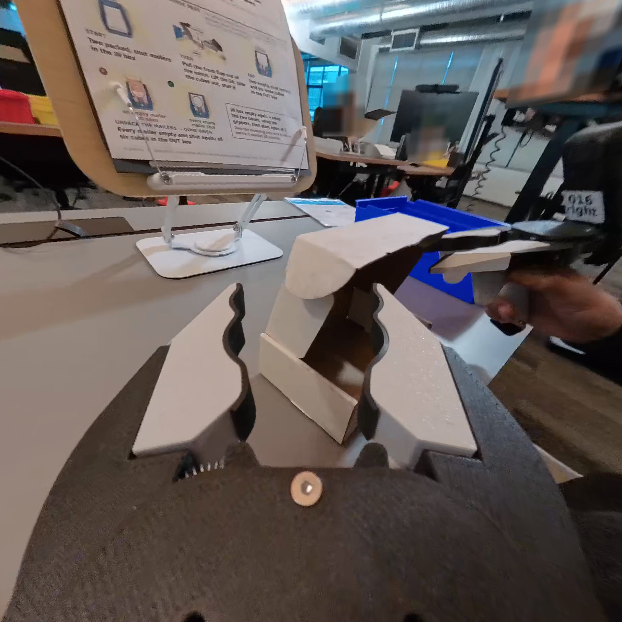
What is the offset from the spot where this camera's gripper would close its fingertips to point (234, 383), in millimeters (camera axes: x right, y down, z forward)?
(-22, 36, -76)

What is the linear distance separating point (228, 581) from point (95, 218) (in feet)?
2.28

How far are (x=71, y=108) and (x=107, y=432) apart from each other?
35.3cm

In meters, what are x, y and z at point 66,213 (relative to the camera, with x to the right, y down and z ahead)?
(-0.499, -0.199, 0.533)

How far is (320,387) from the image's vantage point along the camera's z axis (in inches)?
8.04

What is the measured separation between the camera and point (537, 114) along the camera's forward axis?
142.7cm

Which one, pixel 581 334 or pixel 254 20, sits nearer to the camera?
pixel 581 334

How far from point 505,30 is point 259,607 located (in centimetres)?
774.6

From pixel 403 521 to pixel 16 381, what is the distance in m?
0.32

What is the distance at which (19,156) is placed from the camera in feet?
4.29

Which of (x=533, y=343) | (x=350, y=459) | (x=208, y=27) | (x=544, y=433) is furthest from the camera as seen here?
(x=533, y=343)

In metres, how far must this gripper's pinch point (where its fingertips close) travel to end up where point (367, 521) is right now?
0.12

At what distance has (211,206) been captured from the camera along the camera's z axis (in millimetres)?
717

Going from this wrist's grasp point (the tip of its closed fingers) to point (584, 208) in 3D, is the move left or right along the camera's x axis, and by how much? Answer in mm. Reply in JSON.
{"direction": "right", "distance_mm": 262}

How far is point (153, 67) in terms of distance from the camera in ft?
0.95

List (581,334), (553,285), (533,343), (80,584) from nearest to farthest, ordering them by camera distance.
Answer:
(80,584), (553,285), (581,334), (533,343)

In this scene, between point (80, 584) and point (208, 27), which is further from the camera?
point (208, 27)

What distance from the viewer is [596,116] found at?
1.19m

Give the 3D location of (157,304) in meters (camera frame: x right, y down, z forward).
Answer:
(-0.197, -0.009, 0.334)

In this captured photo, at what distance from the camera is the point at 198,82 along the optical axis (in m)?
0.32

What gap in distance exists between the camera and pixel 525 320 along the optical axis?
300 mm

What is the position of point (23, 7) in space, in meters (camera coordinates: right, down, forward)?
(-0.254, -0.268, 0.231)

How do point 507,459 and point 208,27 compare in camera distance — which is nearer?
point 507,459

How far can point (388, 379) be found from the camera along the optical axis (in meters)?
0.08

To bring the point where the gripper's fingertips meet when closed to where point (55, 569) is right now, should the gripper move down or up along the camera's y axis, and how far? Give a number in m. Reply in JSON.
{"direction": "down", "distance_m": 0.058}

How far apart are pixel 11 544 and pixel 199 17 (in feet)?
1.69

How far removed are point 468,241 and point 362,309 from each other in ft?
0.45
